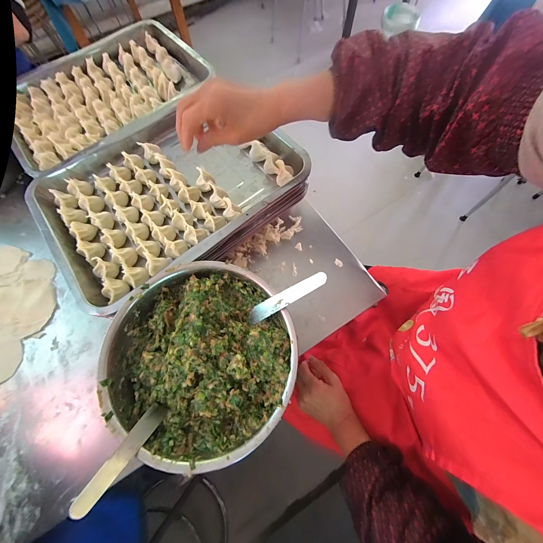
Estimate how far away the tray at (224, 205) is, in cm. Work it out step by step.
Endpoints: (53, 257), (299, 118)
Physical size ≈ 48.5 cm
Apparent size = √((299 − 53)² + (257 − 118)²) = 283 px
Focal length ≈ 250 px
Distance from the camera = focal length × physical size / apparent size = 250 × 48.5 / 283 = 42.8 cm
